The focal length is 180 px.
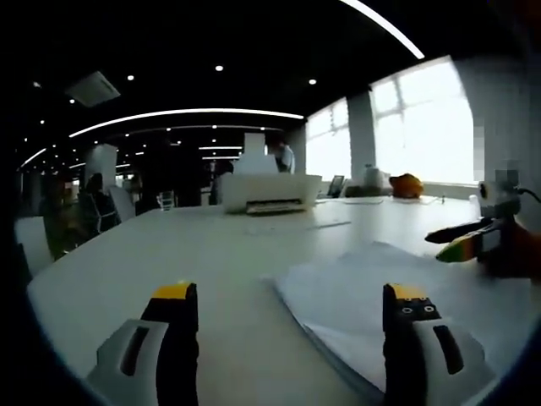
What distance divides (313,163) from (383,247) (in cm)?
425.9

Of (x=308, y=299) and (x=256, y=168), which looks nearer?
(x=308, y=299)

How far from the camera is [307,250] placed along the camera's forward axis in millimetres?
297

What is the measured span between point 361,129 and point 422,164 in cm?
130.1

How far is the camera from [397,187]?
1.315 m

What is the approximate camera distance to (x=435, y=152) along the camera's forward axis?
1.624m

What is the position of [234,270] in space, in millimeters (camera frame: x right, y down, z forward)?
(-70, 89, 222)

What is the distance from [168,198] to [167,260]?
2.141ft

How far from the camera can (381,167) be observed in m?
2.514

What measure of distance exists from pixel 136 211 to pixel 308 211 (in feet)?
7.935

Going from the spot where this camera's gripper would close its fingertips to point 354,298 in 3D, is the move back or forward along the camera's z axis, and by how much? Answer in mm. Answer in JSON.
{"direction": "forward", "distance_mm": 27}

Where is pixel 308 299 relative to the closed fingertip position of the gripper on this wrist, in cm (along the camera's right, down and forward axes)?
(2.4, 4.3, 3.2)

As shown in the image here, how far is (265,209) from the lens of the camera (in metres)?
0.638

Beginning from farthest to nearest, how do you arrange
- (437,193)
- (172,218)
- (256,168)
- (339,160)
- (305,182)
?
(339,160) → (437,193) → (256,168) → (305,182) → (172,218)

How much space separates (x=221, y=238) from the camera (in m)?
0.356

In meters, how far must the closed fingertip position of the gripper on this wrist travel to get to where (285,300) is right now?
0.053

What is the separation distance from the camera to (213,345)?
93 millimetres

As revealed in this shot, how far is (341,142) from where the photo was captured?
132.00 inches

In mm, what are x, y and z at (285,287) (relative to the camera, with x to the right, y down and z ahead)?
(-1, 91, 181)

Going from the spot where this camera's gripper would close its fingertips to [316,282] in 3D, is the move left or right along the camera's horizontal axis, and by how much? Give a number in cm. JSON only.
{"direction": "right", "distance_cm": 3.7}

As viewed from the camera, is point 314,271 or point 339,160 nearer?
point 314,271

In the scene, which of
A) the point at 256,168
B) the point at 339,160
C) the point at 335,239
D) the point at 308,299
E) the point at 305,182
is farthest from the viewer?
the point at 339,160

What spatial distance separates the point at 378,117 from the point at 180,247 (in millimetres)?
3121

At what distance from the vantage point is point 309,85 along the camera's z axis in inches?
121.80

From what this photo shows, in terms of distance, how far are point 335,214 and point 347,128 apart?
10.272ft

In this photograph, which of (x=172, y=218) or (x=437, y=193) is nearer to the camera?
(x=172, y=218)

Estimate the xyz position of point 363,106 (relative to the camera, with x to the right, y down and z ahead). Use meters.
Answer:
(1.375, -1.723, 2.616)
